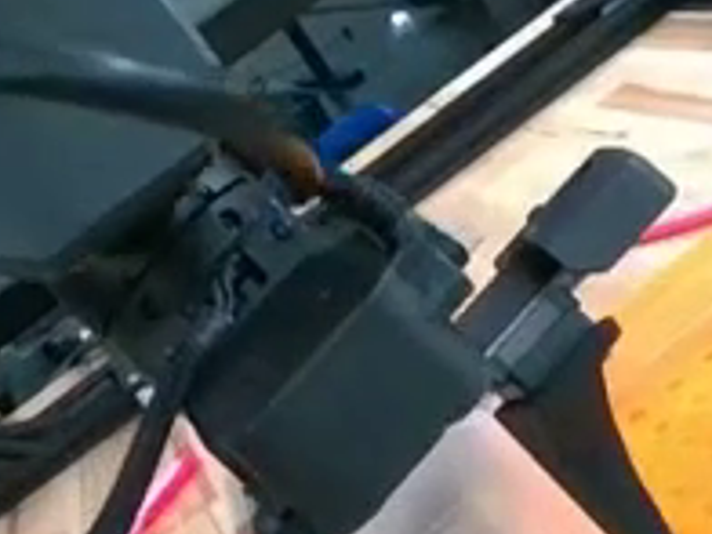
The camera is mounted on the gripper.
measured depth of point 586,292: 21.4 inches
point 430,350 vs point 227,52 closest: point 430,350
point 390,168 ↔ point 415,38 distance: 124.9 inches
